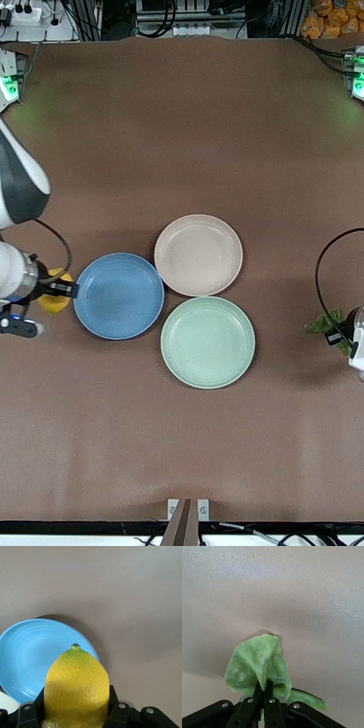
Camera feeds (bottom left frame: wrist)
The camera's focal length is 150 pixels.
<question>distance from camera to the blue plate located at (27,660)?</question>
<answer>27.5 centimeters.</answer>
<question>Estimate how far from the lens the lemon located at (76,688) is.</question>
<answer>11.8 centimeters.</answer>
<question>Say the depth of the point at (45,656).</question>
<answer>26.8 centimeters.</answer>
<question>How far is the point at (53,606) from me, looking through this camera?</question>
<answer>25.0 centimeters.</answer>
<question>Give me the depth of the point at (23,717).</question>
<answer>9.7 centimeters.</answer>
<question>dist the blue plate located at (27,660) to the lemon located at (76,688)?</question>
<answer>19.1 centimeters.</answer>
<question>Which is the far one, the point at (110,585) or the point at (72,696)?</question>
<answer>The point at (110,585).</answer>
